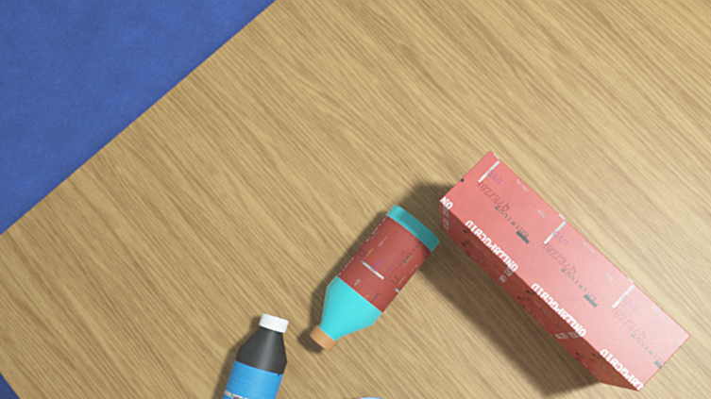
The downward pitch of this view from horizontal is 76 degrees.
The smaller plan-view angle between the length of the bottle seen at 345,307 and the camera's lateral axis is 50 degrees.
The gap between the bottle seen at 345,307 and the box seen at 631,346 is 1.5 centimetres.
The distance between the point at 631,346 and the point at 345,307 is 29.0 centimetres.
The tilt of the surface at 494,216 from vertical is 90 degrees.
